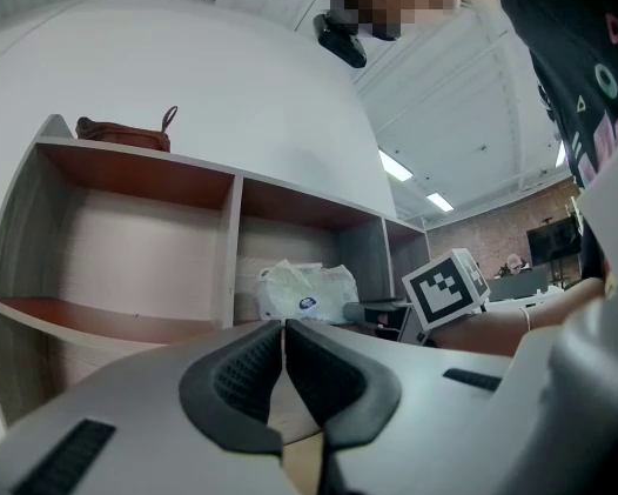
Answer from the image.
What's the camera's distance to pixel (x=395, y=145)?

1912 millimeters

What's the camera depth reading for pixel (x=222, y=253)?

207 millimeters

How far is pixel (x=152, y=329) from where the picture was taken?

187 millimeters

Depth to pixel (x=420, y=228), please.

498 millimeters

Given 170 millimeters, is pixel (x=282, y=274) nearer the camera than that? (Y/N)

N

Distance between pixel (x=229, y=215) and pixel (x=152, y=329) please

206 millimeters

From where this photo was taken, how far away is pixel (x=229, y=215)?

197 millimeters

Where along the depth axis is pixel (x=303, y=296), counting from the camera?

258 millimeters

